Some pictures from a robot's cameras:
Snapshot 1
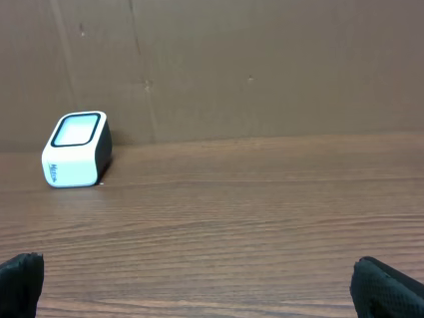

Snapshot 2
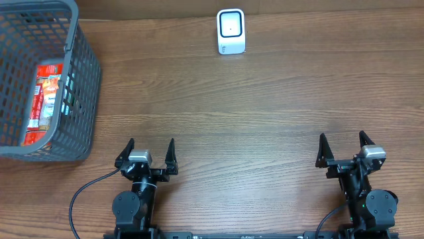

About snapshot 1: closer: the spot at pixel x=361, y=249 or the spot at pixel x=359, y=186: spot at pixel x=361, y=249
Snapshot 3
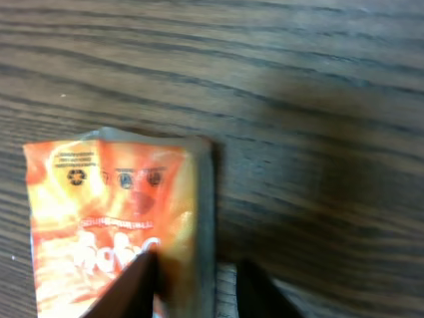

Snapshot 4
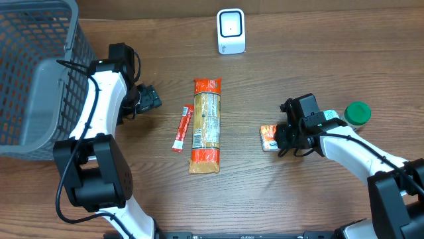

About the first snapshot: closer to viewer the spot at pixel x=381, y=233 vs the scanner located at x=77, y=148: spot at pixel x=381, y=233
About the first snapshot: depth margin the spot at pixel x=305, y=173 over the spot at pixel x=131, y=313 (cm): 20.0
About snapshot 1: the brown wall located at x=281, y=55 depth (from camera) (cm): 56.4
